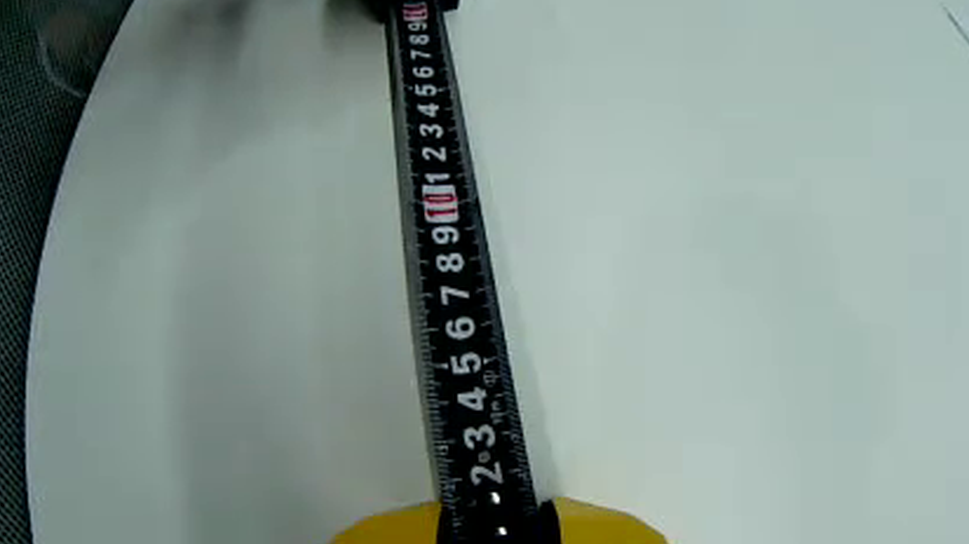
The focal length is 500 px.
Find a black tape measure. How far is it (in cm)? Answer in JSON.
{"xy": [472, 406], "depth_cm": 11.8}
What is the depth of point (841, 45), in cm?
19.0
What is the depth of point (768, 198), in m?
0.16
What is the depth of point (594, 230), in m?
0.15
